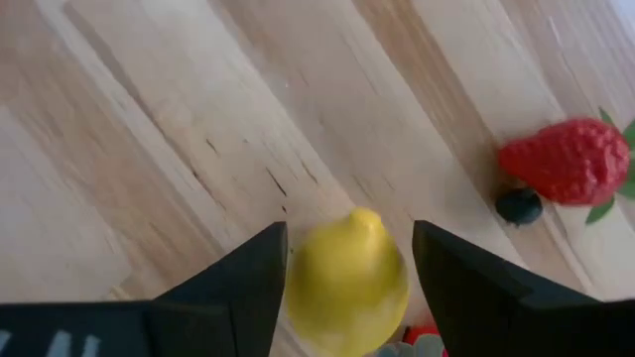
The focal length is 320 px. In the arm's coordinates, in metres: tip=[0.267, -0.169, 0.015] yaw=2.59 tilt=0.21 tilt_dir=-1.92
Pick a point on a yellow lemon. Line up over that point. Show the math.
Yellow lemon: pixel (346, 283)
Where the gripper would land: (354, 235)
Error right in the picture: about -0.003 m
Error up in the picture: about -0.012 m
Picture right, in the arm's axes = (cos(yaw), sin(yaw)) = (cos(2.59), sin(2.59)) = (-0.852, 0.524)
Picture up, in the arm's axes = (-sin(yaw), cos(yaw)) = (-0.524, -0.852)
Move = error right * picture right + error up * picture up = -0.003 * (-0.852, 0.524) + (-0.012) * (-0.524, -0.852) = (0.009, 0.009) m
New position = tip + move = (0.267, -0.169) + (0.009, 0.009) = (0.276, -0.160) m
Distance to move = sqrt(0.009^2 + 0.009^2) = 0.013 m
Already lined up (within 0.02 m)? 0.013 < 0.02, so yes
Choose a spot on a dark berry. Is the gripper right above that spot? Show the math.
Dark berry: pixel (519, 206)
Where the gripper would land: (354, 235)
Error right in the picture: about 0.064 m
Error up in the picture: about 0.007 m
Picture right, in the arm's axes = (cos(yaw), sin(yaw)) = (cos(2.59), sin(2.59)) = (-0.852, 0.524)
Picture up, in the arm's axes = (-sin(yaw), cos(yaw)) = (-0.524, -0.852)
Move = error right * picture right + error up * picture up = 0.064 * (-0.852, 0.524) + 0.007 * (-0.524, -0.852) = (-0.058, 0.028) m
New position = tip + move = (0.267, -0.169) + (-0.058, 0.028) = (0.209, -0.141) m
Distance to move = sqrt((-0.058)^2 + 0.028^2) = 0.064 m
Lined up (within 0.02 m)? 0.064 >= 0.02, so no
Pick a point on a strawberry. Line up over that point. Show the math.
Strawberry: pixel (566, 158)
Where the gripper would land: (354, 235)
Error right in the picture: about 0.068 m
Error up in the picture: about 0.027 m
Picture right, in the arm's axes = (cos(yaw), sin(yaw)) = (cos(2.59), sin(2.59)) = (-0.852, 0.524)
Picture up, in the arm's axes = (-sin(yaw), cos(yaw)) = (-0.524, -0.852)
Move = error right * picture right + error up * picture up = 0.068 * (-0.852, 0.524) + 0.027 * (-0.524, -0.852) = (-0.072, 0.013) m
New position = tip + move = (0.267, -0.169) + (-0.072, 0.013) = (0.195, -0.156) m
Distance to move = sqrt((-0.072)^2 + 0.013^2) = 0.073 m
Already lined up (within 0.02 m)? 0.073 >= 0.02, so no
